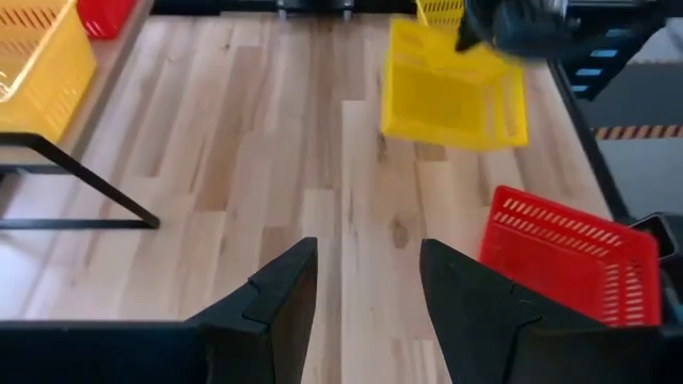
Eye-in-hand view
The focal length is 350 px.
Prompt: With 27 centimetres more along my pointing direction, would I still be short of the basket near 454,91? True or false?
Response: true

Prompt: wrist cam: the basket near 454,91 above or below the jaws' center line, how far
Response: up 3.1 centimetres

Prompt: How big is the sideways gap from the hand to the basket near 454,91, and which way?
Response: right 12.2 centimetres

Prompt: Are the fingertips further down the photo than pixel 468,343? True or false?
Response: false

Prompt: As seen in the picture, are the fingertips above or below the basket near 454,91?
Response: below

